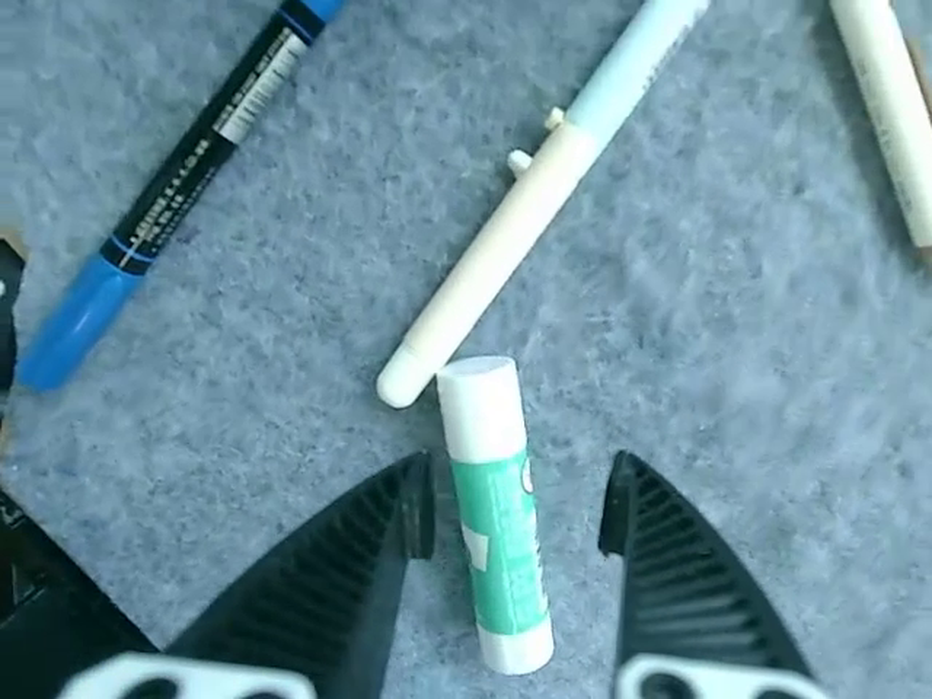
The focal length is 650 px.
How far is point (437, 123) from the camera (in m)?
0.158
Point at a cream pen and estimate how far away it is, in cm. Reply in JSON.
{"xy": [539, 191], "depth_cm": 15.2}
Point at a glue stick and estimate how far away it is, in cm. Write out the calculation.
Pixel: (495, 526)
Endpoints: (460, 521), (535, 510)
Apparent size = √((535 - 460)² + (521 - 510)²) = 76 px
Physical size ≈ 1.9 cm
Distance = focal length · physical size / apparent size = 650 · 1.9 / 76 = 16.2 cm
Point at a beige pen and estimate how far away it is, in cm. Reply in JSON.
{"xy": [891, 118], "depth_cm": 15.1}
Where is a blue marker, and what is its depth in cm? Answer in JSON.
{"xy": [162, 191], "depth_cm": 15.0}
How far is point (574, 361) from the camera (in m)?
0.170
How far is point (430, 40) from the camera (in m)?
0.154
